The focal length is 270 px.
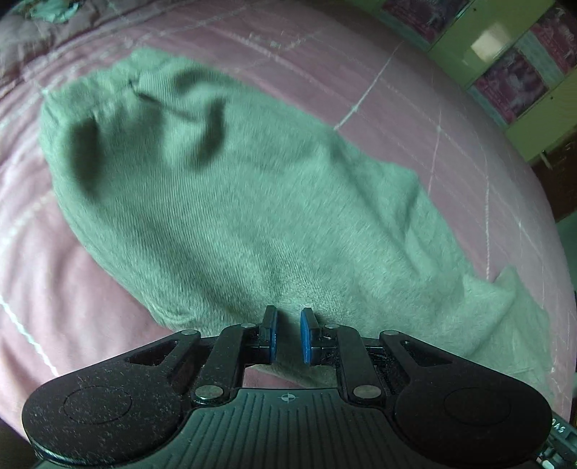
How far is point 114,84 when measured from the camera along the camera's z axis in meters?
0.148

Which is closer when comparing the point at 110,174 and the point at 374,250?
the point at 110,174

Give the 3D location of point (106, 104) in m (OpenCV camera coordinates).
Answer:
(-0.130, -0.106, 0.140)

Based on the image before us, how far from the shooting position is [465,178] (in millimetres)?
391

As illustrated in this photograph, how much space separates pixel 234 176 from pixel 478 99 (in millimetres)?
1903

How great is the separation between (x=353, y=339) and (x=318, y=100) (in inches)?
12.18

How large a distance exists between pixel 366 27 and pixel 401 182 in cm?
78.5

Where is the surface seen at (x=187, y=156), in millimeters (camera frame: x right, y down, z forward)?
(-74, -70, 180)

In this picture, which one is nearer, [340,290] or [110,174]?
[110,174]

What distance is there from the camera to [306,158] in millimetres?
215

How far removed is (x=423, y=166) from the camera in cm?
33.8

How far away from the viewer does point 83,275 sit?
0.129 meters

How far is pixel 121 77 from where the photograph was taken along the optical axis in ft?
0.501

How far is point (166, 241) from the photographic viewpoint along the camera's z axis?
151 mm

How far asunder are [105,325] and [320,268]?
0.144 metres

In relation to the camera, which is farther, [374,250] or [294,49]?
[294,49]

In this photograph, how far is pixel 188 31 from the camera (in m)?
0.286

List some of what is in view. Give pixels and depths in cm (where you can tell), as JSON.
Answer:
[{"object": "pink pillow", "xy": [21, 43]}, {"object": "pink checked bedcover", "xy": [396, 90], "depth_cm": 42.5}]
